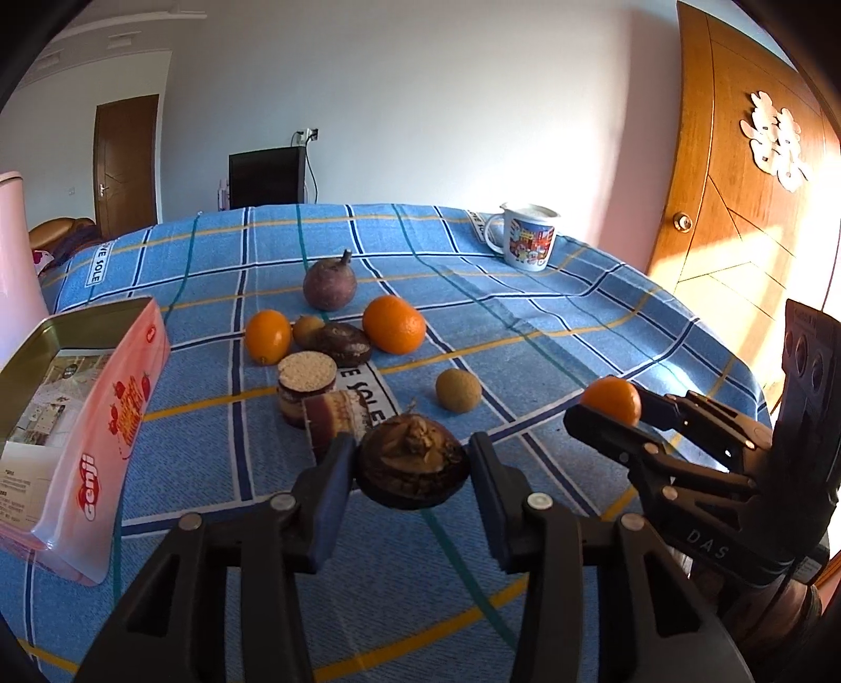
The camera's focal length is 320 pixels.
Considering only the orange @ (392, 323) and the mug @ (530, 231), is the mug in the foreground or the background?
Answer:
the background
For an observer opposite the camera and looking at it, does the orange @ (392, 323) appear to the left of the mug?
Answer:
no
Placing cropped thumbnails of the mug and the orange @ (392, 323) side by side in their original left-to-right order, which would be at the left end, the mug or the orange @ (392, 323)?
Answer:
the orange
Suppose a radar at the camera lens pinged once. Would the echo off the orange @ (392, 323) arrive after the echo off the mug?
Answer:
no
